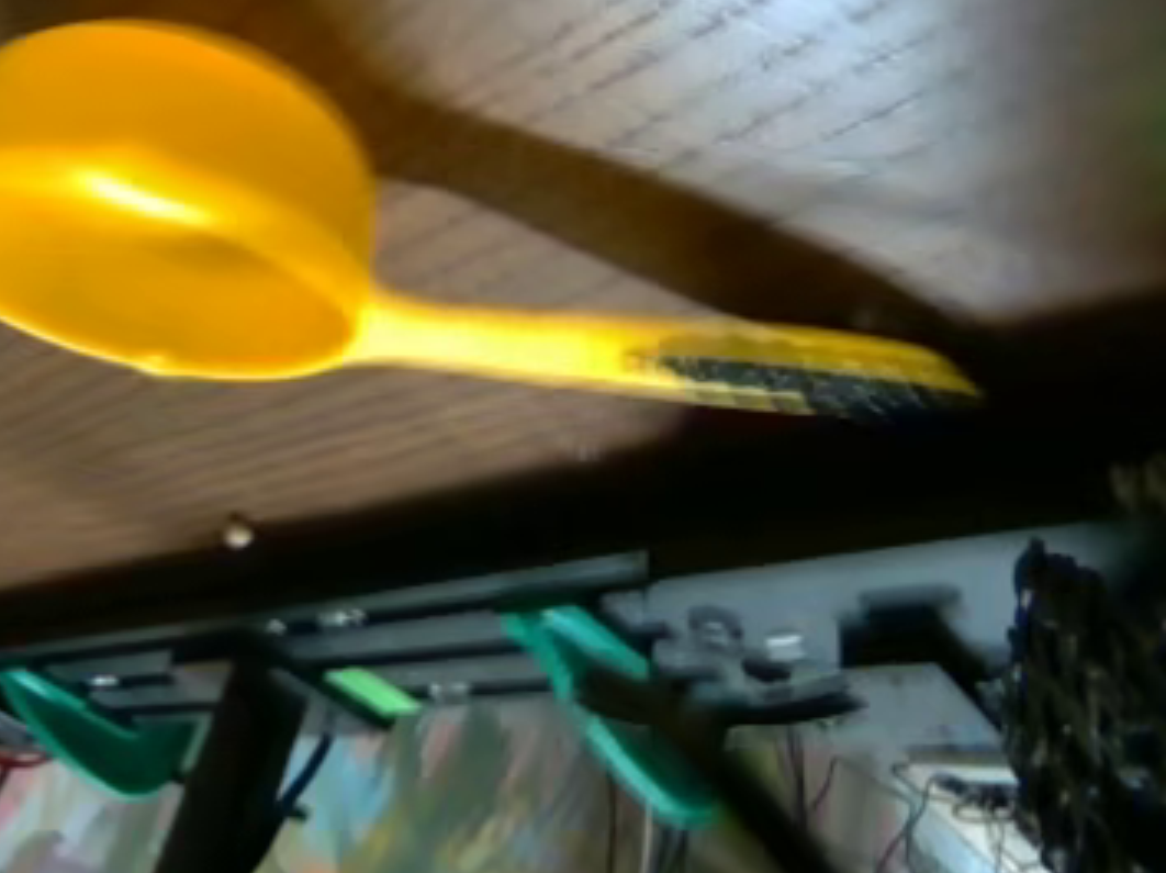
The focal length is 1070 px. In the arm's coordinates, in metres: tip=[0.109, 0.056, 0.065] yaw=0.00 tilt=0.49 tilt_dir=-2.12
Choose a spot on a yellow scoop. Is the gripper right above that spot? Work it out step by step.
Yellow scoop: at (136, 202)
Spot straight below the gripper: (606, 119)
Offset right in the picture ≈ -0.050 m
Offset up in the picture ≈ 0.008 m, after correcting for the viewing angle (in raw pixels, the point is below the landing spot)
Picture right, in the arm's axes = (cos(yaw), sin(yaw)) = (cos(0.00), sin(0.00)) = (1.000, 0.000)
Picture up, in the arm's axes = (-sin(yaw), cos(yaw)) = (0.000, 1.000)
Move = offset right × picture right + offset up × picture up = -0.050 × (1.000, 0.000) + 0.008 × (0.000, 1.000) = (-0.050, 0.008) m
Goal = tip + move = (0.109, 0.056) + (-0.050, 0.008) = (0.059, 0.064) m
Distance to move = √((-0.050)² + 0.008²) = 0.051 m
Lined up (within 0.02 m)? 0.051 ≥ 0.02, so no
